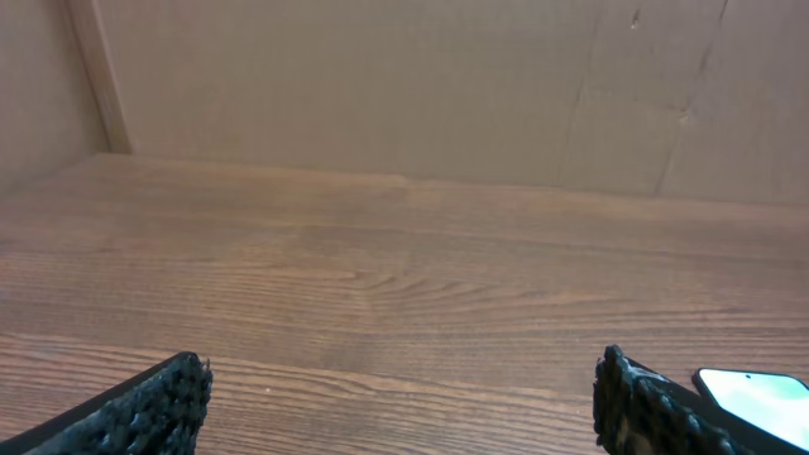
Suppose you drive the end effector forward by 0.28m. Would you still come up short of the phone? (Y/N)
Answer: N
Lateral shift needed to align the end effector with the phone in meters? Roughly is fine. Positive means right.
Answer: 0.26
